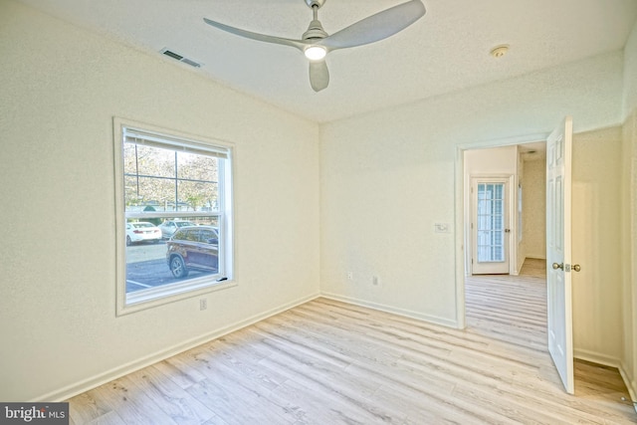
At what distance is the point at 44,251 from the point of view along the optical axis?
1.99 m

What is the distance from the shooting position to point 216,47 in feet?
7.78

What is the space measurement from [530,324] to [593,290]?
38.0 inches

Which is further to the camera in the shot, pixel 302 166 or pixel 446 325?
pixel 302 166

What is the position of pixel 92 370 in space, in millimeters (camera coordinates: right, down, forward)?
(-1774, 1240, 2195)

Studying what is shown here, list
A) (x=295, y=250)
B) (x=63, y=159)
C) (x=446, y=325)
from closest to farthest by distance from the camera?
(x=63, y=159) → (x=446, y=325) → (x=295, y=250)

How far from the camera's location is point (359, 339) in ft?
9.78

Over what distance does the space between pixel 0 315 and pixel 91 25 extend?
2.13 m

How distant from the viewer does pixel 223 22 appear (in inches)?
81.5

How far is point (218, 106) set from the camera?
10.1ft

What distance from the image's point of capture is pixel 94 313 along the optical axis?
87.3 inches

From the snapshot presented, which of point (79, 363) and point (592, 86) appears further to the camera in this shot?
point (592, 86)

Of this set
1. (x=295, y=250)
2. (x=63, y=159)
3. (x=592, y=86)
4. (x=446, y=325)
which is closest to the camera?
(x=63, y=159)

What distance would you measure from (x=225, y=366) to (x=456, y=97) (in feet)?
12.2

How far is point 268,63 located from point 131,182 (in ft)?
5.41

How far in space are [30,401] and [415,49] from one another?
3.91 m

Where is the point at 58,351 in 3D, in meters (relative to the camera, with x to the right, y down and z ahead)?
(-1.90, 1.02, 2.05)

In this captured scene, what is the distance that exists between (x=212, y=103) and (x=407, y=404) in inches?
129

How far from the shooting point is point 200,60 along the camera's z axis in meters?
2.58

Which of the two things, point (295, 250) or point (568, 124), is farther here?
point (295, 250)

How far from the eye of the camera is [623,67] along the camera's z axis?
239 centimetres

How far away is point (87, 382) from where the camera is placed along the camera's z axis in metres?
2.16

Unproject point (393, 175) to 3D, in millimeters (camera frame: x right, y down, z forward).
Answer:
(1008, -494, 3760)
